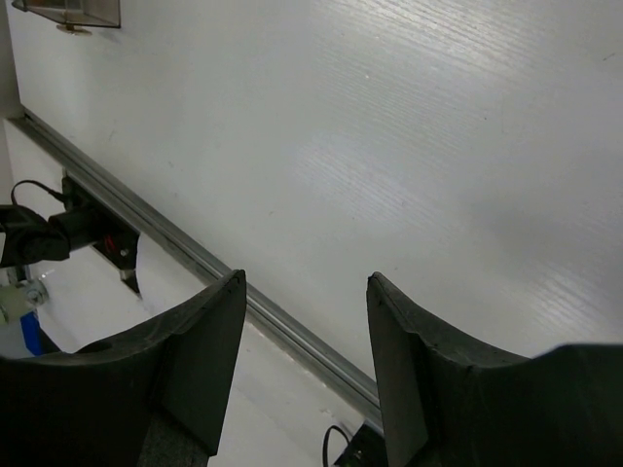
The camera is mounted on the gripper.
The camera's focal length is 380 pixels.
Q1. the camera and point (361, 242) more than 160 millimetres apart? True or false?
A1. True.

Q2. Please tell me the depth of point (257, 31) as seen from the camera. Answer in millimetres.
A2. Depth: 344 millimetres.

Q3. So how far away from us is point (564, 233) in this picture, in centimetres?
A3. That's 26.2 centimetres.

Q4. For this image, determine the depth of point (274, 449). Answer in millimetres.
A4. It's roughly 568 millimetres from the lens.

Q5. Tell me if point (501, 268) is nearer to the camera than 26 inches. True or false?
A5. True.

